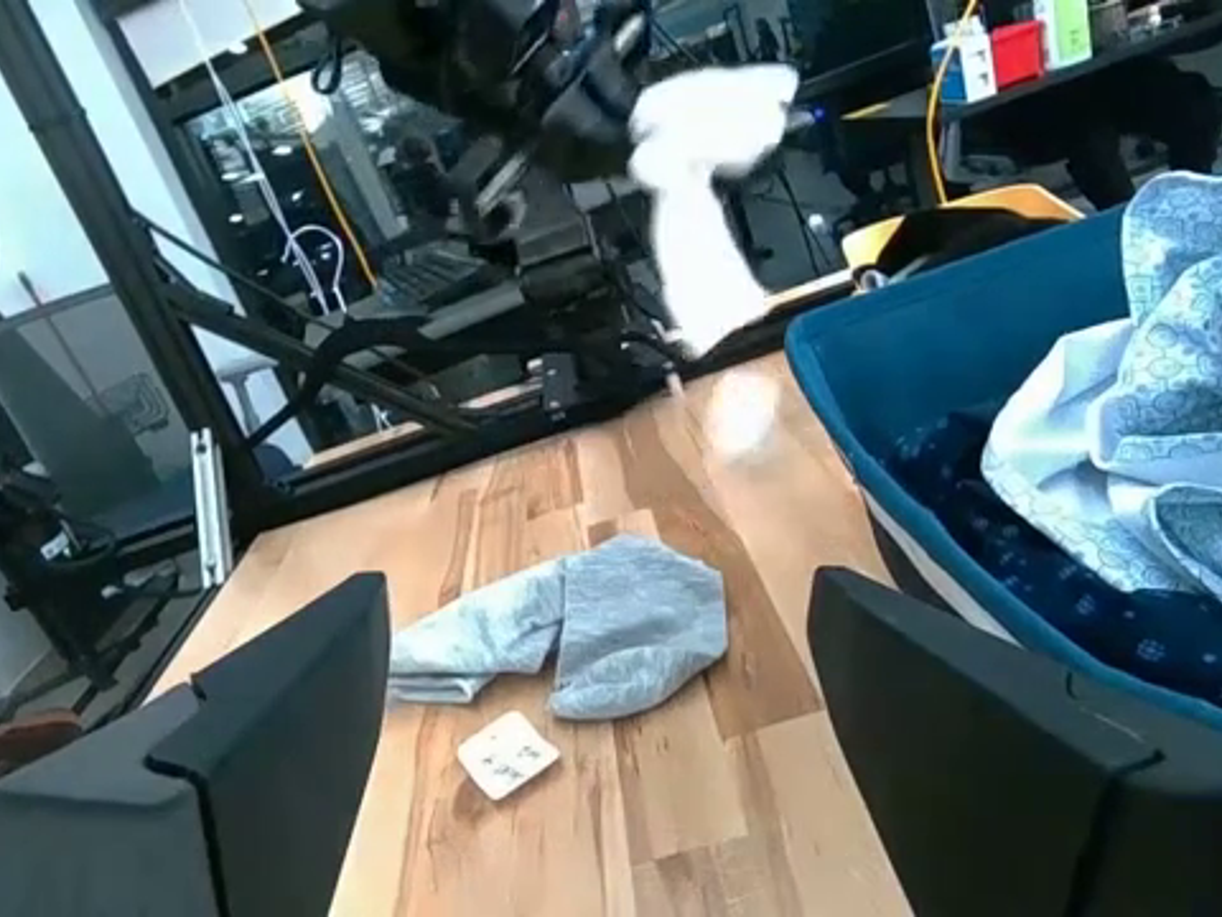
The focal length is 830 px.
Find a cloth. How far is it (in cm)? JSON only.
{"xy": [617, 602], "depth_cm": 42.1}
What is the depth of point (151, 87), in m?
3.139
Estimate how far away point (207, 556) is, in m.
0.716
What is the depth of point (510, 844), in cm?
32.2
